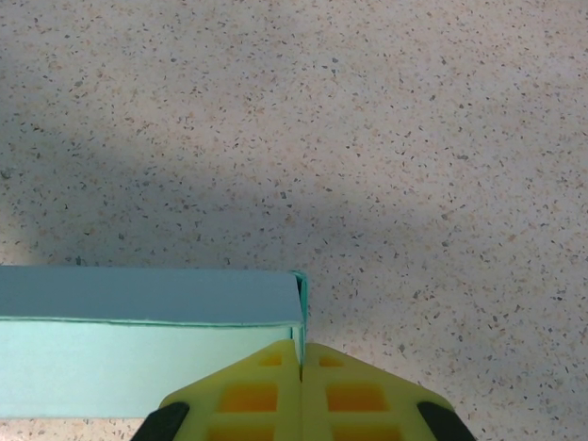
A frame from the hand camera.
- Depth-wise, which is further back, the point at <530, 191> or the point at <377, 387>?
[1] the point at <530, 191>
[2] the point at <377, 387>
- 1
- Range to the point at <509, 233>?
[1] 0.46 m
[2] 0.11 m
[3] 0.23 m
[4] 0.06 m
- 3
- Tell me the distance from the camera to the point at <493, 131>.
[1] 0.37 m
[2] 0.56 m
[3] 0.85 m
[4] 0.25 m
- 4
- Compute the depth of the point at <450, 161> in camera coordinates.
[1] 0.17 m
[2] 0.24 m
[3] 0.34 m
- 2
